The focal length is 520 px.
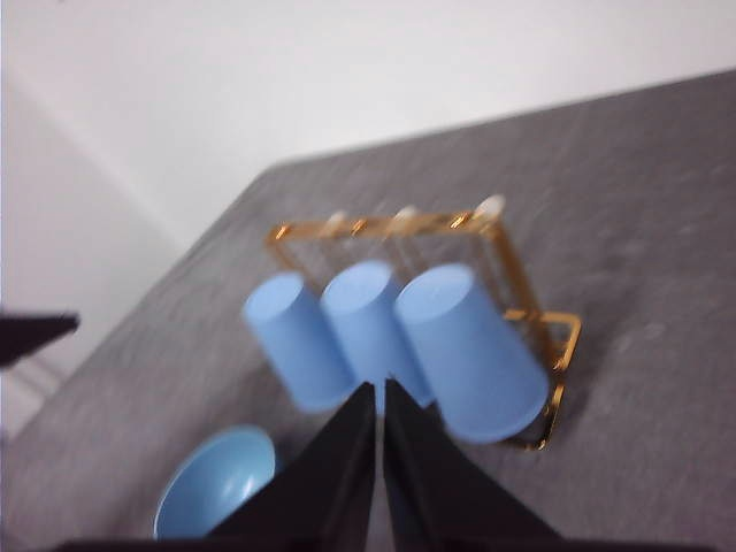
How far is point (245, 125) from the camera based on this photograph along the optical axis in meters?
1.046

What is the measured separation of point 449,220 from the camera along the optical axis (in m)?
0.343

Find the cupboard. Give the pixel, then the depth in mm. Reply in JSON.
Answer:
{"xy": [560, 346], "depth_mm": 440}

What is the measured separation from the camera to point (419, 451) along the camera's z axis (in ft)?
0.288

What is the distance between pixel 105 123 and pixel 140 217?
0.343m

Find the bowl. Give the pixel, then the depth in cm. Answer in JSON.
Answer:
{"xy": [220, 489], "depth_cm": 48.3}

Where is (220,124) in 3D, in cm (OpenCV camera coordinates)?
(-32.5, -31.0, 107.7)

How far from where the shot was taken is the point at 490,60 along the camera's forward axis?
0.717 meters

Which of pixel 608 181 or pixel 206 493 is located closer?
pixel 206 493

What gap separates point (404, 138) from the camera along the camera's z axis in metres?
0.896

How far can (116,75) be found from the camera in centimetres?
109.8

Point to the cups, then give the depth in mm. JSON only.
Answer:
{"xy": [472, 351], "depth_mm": 331}

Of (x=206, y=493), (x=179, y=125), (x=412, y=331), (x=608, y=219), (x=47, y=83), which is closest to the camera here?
(x=412, y=331)

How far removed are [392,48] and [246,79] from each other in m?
0.317

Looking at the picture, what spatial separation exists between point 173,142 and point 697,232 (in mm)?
1082

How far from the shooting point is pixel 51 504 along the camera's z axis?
2.076 ft

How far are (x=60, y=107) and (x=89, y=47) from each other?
284mm

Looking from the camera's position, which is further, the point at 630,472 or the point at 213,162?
the point at 213,162

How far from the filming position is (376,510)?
1.367 ft

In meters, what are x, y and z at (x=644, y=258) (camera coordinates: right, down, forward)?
(0.239, -0.015, 0.465)
